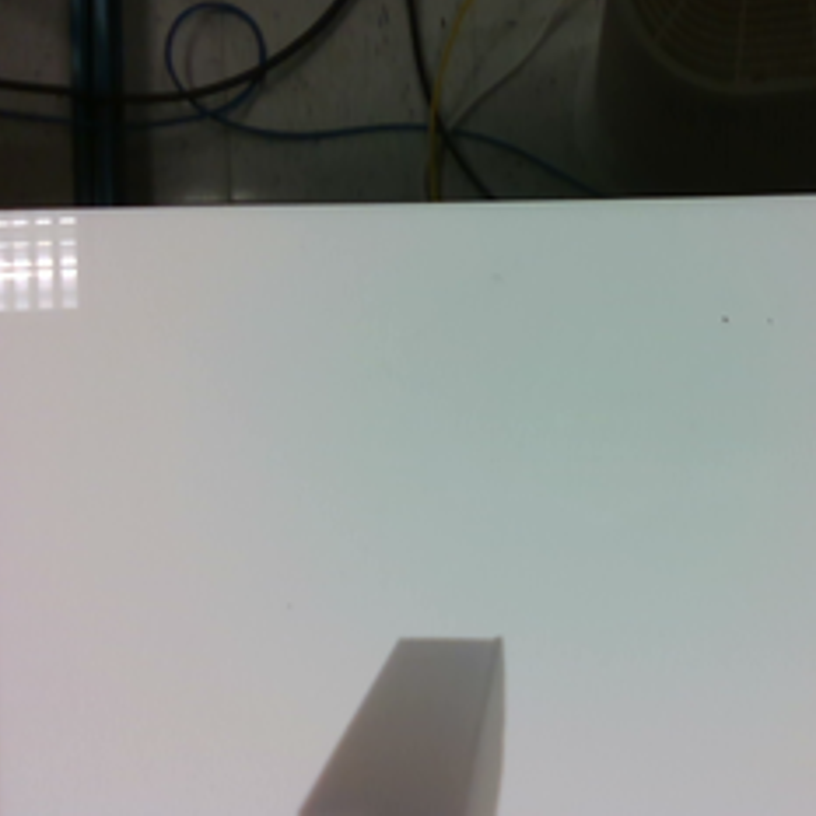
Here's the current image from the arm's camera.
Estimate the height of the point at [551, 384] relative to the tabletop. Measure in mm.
approximately 0 mm
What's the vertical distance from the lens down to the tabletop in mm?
approximately 332 mm
